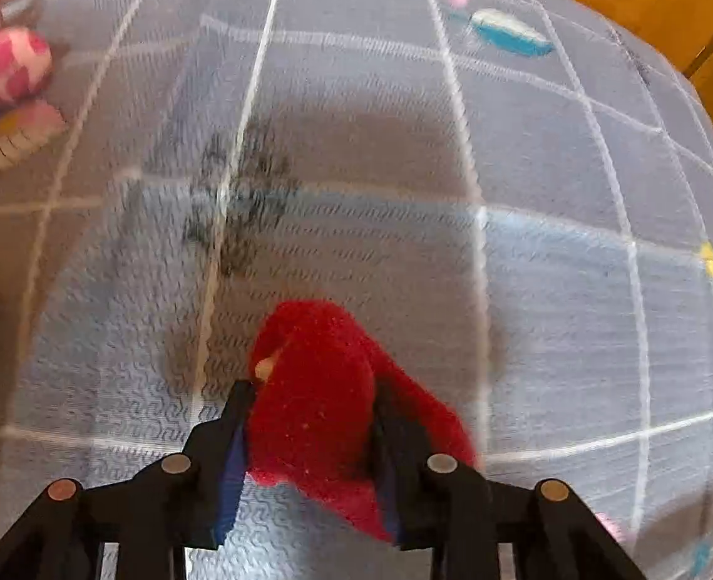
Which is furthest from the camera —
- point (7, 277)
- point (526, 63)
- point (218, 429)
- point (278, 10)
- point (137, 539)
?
point (526, 63)

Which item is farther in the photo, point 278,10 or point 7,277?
point 278,10

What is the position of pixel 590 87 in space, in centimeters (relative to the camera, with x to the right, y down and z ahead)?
(17.7, -14.5, 21.6)

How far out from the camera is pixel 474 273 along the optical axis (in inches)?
6.10

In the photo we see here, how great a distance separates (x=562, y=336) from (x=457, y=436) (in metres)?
0.08

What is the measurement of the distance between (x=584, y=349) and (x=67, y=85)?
0.999 feet

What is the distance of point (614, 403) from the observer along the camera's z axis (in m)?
0.15

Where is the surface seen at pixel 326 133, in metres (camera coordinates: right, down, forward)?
(-0.012, -0.070, 0.163)

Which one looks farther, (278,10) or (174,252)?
(278,10)

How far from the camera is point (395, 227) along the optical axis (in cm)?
15.4

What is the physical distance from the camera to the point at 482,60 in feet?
0.65

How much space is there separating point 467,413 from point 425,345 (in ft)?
0.10

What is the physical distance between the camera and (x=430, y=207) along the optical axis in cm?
16.0

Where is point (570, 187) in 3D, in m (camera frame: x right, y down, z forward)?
(0.117, -0.054, 0.180)

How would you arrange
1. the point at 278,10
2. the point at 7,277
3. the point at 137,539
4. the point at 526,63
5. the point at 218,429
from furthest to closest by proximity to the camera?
the point at 526,63 → the point at 278,10 → the point at 7,277 → the point at 218,429 → the point at 137,539

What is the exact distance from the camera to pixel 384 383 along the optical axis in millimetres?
112

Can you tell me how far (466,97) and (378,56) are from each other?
5.2 centimetres

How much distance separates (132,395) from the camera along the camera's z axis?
11.8 cm

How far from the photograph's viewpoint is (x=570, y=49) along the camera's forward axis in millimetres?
227

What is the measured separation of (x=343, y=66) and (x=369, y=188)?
0.255 ft

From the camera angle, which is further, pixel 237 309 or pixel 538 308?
pixel 538 308

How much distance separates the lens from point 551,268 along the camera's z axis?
0.16m

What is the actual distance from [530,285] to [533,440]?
0.07 m
